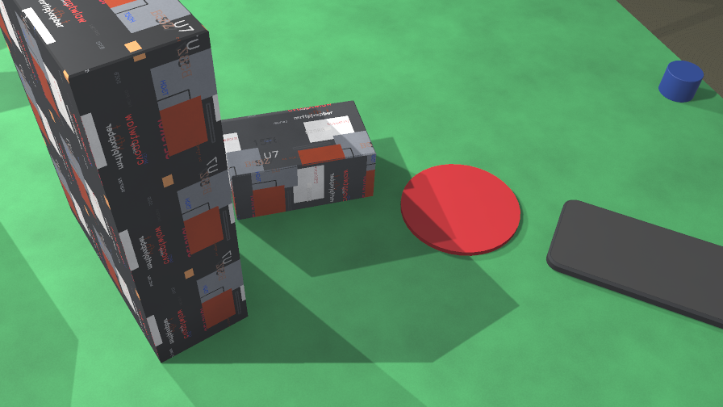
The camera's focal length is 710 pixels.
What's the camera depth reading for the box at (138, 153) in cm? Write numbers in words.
Thirty-three centimetres.
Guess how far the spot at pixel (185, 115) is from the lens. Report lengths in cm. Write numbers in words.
Thirty-three centimetres.
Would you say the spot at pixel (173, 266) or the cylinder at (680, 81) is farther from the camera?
The cylinder at (680, 81).
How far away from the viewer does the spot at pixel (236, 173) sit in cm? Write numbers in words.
Fifty centimetres.
